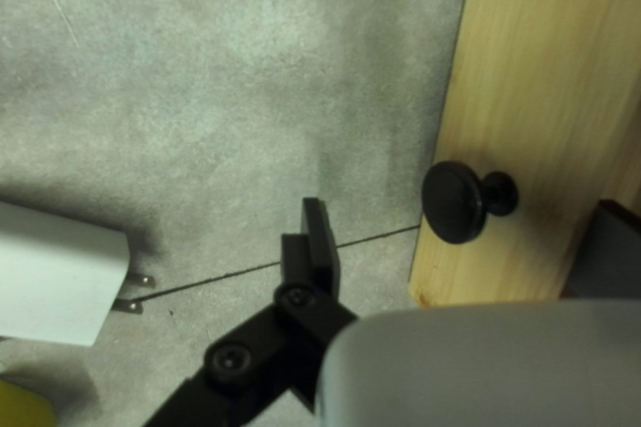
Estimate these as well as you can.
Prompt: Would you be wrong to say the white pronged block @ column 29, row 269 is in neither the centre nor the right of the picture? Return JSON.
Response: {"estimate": "no"}

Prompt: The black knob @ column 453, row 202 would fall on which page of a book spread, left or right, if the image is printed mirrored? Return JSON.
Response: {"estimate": "left"}

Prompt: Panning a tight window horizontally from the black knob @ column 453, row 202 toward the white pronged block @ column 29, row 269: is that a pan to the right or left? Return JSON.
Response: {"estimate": "left"}

